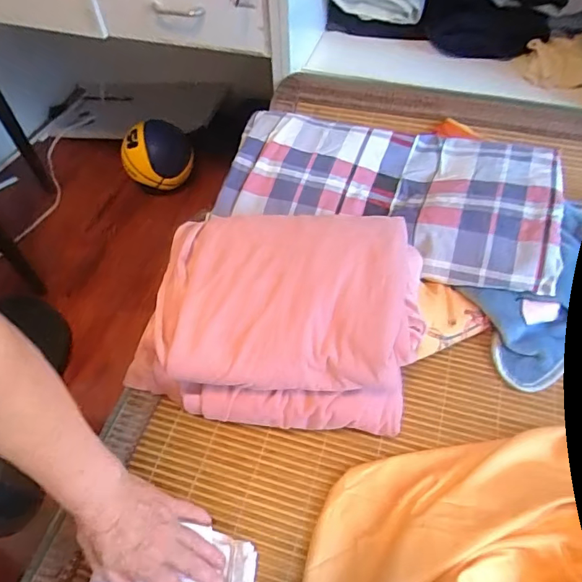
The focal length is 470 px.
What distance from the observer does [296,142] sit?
0.770 m

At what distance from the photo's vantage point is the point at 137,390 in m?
0.622

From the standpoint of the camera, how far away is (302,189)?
2.391 feet

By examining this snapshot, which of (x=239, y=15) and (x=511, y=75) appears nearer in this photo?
(x=239, y=15)

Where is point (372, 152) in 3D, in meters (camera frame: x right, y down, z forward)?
(0.131, -0.223, 0.757)

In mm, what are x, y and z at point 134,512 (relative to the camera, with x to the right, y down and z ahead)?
(-148, 209, 444)

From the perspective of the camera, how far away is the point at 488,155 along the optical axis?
2.403ft

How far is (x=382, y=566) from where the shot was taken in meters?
0.479

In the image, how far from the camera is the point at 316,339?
506mm

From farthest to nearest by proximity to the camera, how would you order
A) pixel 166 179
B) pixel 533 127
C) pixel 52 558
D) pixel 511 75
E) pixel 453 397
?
pixel 166 179, pixel 511 75, pixel 533 127, pixel 453 397, pixel 52 558

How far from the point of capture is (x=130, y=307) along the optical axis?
1302 millimetres

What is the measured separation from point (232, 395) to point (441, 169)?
46.9 cm

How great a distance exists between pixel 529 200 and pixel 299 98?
0.473 m

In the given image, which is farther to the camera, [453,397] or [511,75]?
[511,75]

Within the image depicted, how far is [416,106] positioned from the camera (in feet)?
2.796

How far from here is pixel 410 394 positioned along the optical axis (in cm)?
61.2

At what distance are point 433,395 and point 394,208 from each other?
28.0cm

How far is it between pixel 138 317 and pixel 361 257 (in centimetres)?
93.1

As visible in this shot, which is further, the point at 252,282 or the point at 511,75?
the point at 511,75

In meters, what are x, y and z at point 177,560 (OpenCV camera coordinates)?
(-0.110, 0.261, 0.456)

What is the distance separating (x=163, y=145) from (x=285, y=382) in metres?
1.232

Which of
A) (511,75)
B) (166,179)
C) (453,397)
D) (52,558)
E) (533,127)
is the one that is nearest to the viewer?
(52,558)

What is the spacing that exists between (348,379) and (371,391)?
0.059 meters
